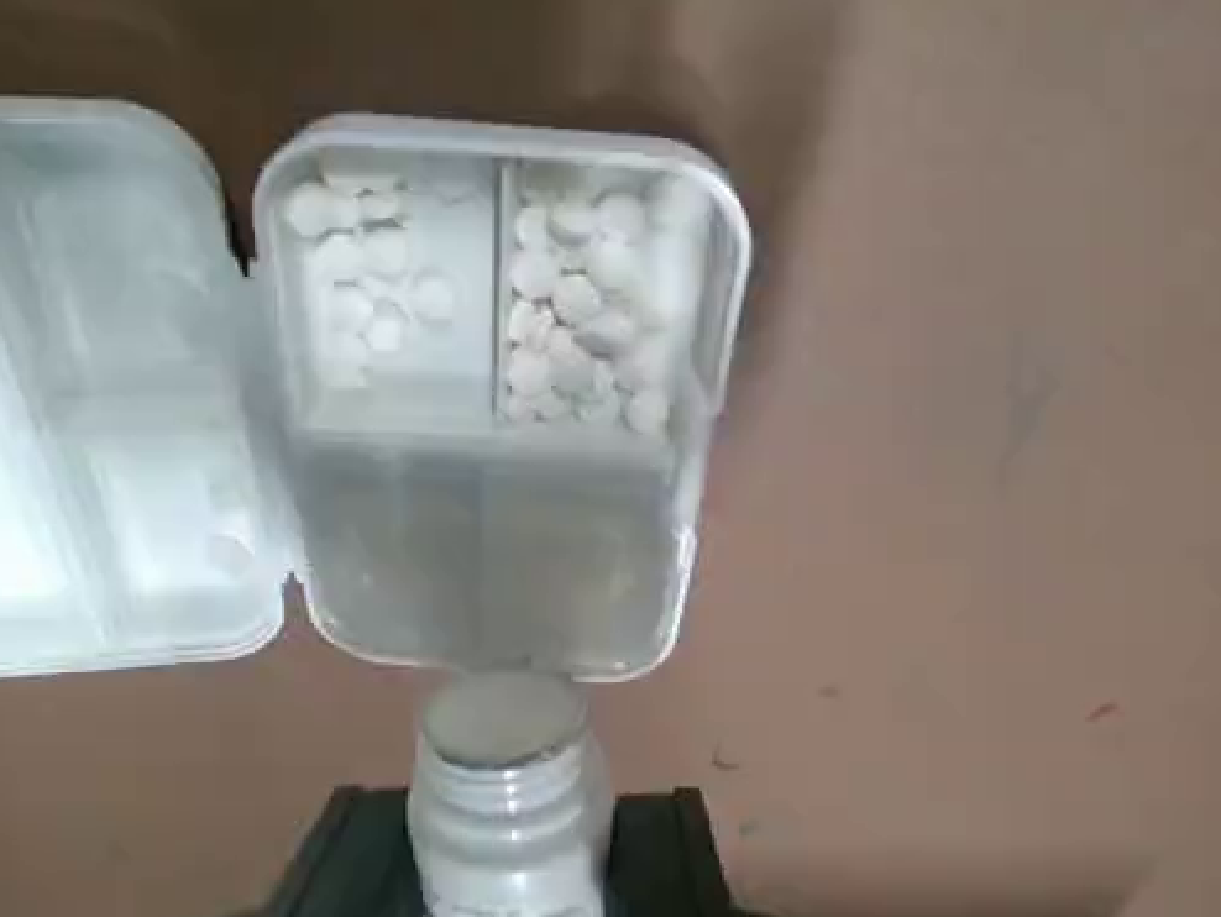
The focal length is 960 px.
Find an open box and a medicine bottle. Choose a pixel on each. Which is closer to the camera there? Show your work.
Open box: pixel (485, 559), depth ≈ 18.4 cm
Medicine bottle: pixel (502, 858), depth ≈ 12.1 cm
Comparison: 12.1 < 18.4
Closer: medicine bottle
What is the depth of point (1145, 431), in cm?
19.6
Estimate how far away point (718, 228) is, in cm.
14.1
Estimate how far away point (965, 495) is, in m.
0.205
